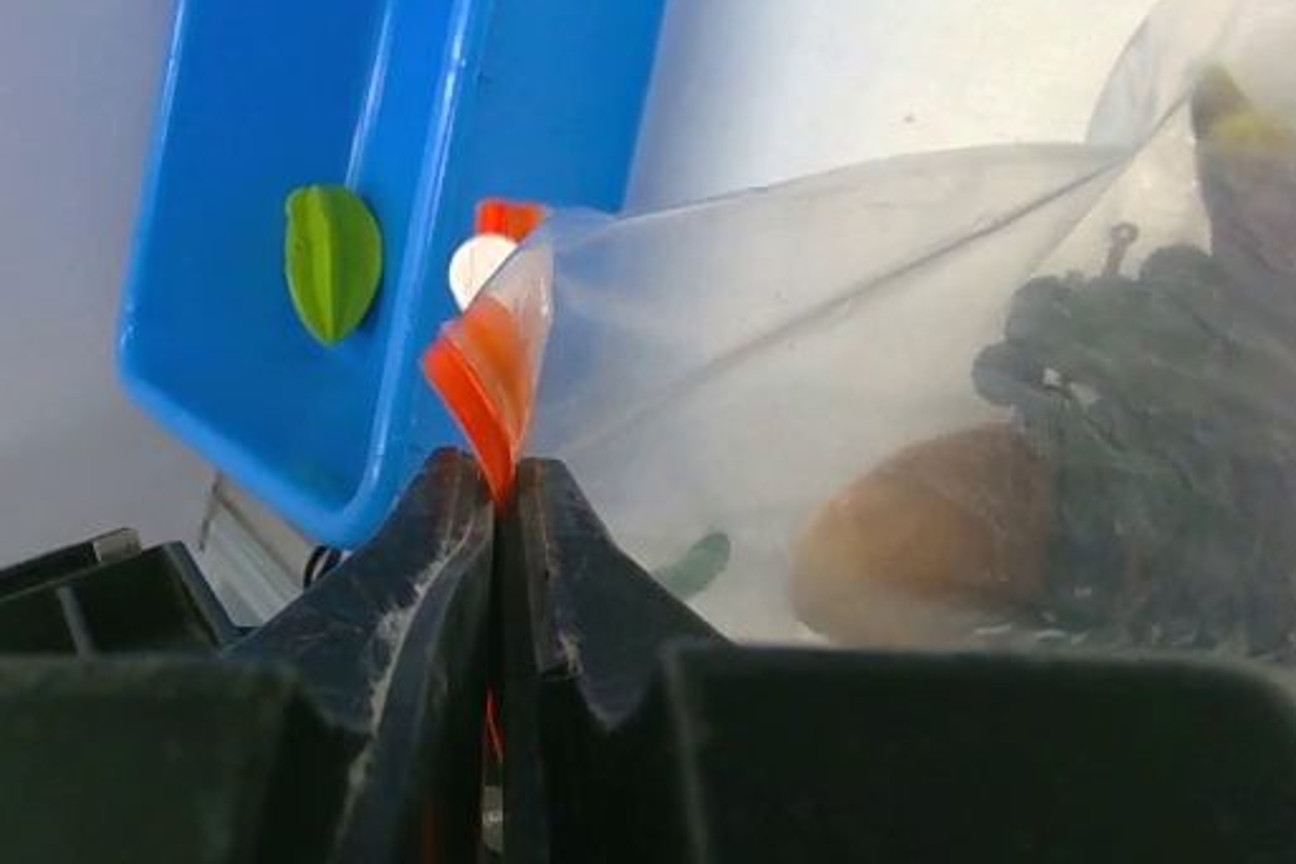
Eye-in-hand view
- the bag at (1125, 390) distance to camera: 0.321 m.
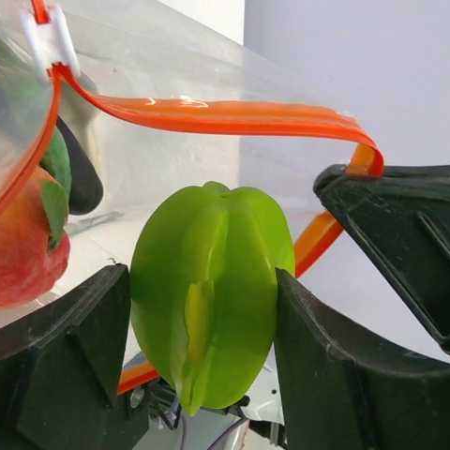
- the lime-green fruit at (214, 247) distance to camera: 0.117 m.
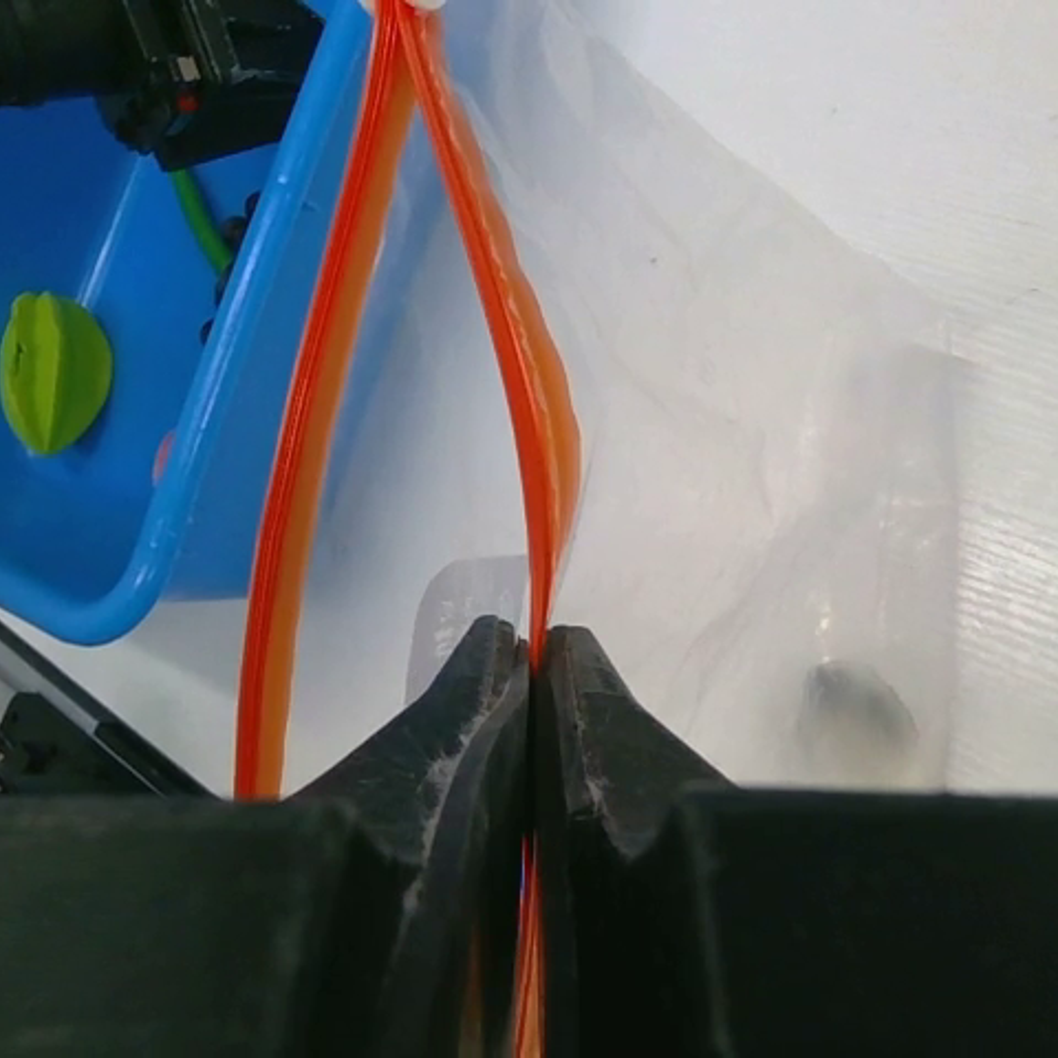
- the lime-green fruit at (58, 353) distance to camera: 0.536 m.
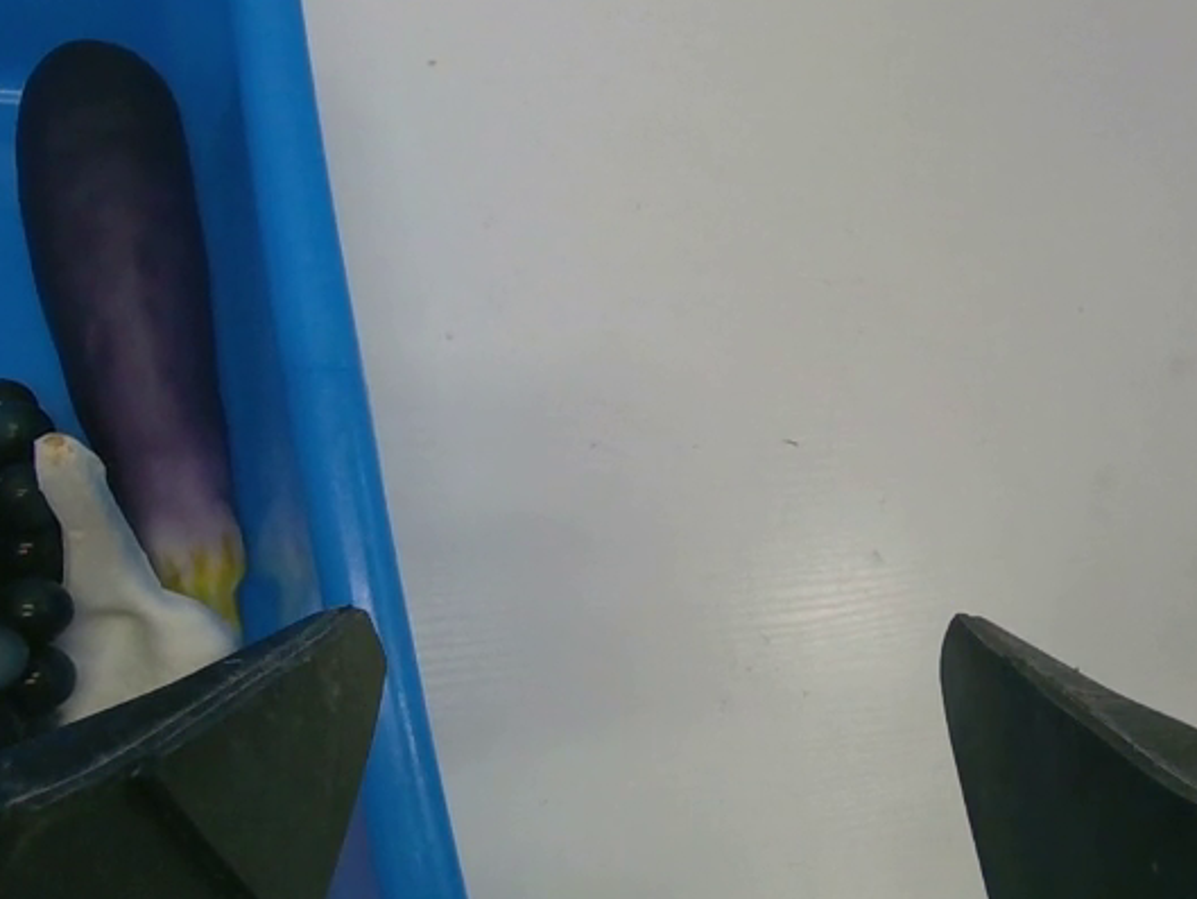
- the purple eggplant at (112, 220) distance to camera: 0.294 m.
